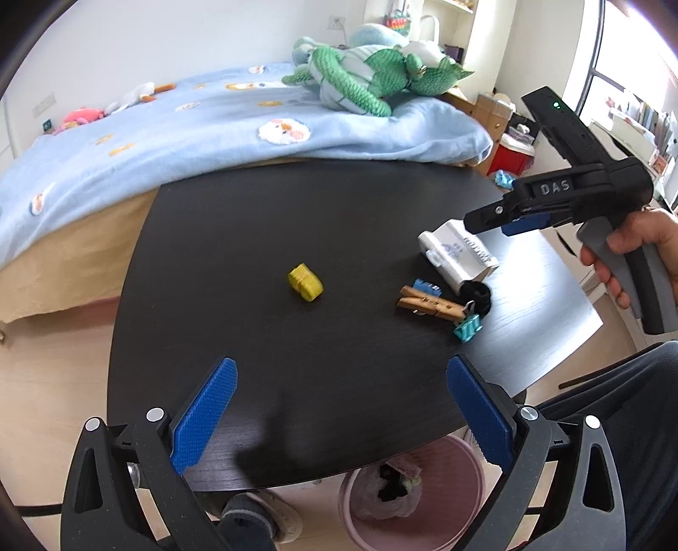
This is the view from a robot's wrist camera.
The pink bin seen at <418, 500> and point <505, 157> are 1690 mm apart.
Depth-wise, of point <227, 91> and point <420, 277>, the nearer is point <420, 277>.
By my estimate, the pink bin seen at <418, 500> is 373 mm from the camera.
The estimated depth of point <469, 176> from the camera is 428 mm.
